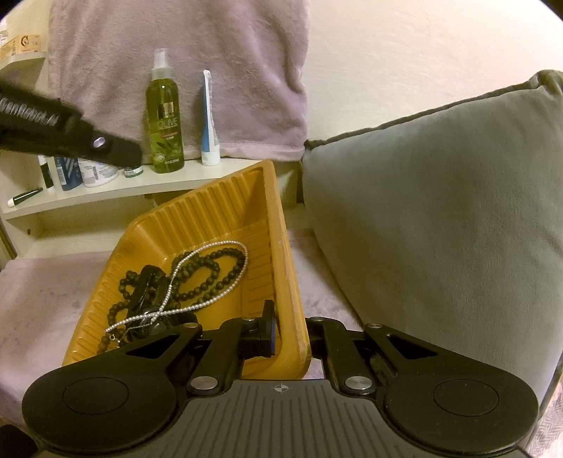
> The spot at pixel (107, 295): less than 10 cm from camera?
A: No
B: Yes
A
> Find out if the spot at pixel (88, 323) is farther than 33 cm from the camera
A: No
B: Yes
A
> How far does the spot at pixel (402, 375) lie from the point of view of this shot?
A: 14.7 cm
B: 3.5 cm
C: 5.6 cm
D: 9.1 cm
C
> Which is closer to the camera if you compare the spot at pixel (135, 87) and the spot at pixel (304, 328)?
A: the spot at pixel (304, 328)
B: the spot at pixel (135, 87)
A
